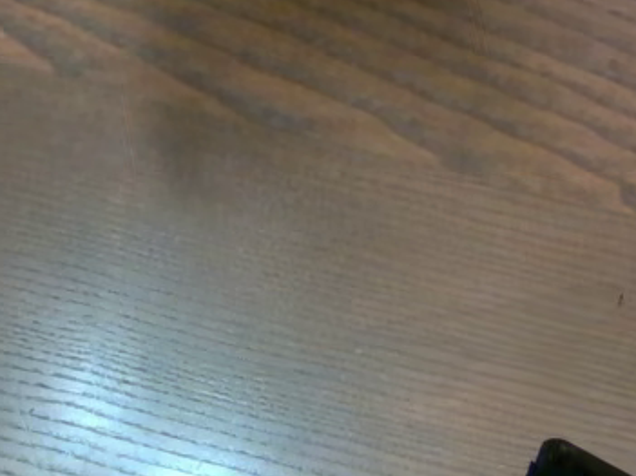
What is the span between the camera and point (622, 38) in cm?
26.3

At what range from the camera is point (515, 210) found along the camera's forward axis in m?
0.26

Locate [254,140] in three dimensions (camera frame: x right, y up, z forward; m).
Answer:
(-0.027, 0.040, 0.241)

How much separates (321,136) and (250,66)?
4.0 centimetres

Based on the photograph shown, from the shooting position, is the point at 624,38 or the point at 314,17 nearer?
the point at 314,17

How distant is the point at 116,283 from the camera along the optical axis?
0.776ft

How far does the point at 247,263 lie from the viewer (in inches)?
9.64

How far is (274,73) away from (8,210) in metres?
0.12

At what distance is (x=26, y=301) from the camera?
0.757 feet

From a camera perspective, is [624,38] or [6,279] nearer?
[6,279]

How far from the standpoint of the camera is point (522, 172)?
261 mm

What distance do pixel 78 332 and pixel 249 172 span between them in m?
0.10

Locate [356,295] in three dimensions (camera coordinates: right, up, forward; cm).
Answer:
(1.5, -2.5, 25.4)

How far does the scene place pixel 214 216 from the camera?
24.1cm

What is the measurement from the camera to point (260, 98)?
24.1cm

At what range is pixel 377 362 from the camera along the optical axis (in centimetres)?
25.8

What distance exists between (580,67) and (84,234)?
0.22 m

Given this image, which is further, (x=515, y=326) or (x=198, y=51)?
(x=515, y=326)

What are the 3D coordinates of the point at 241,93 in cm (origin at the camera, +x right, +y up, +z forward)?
(-3.1, 5.8, 23.9)

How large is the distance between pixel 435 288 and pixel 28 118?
183 millimetres

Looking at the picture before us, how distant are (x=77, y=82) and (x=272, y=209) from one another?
0.09 metres
